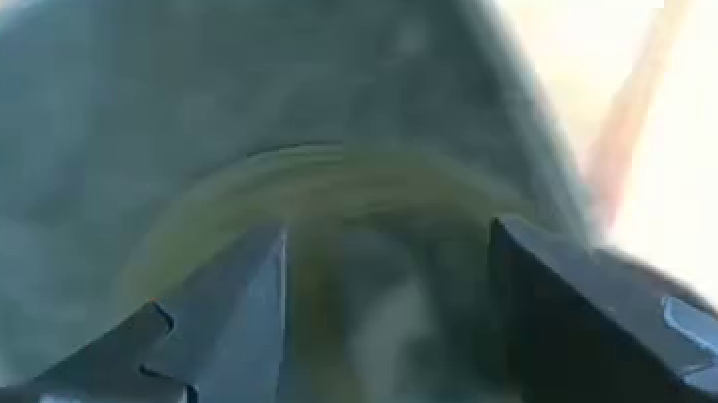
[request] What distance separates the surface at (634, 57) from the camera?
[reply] about 22.6 centimeters
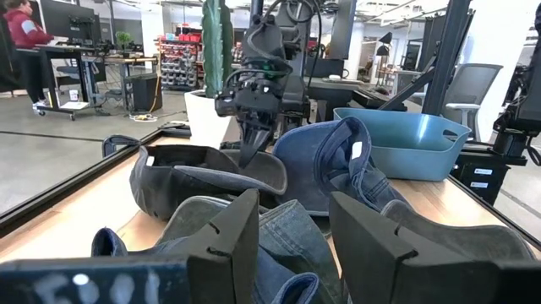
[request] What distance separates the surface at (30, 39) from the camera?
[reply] about 291.6 centimeters
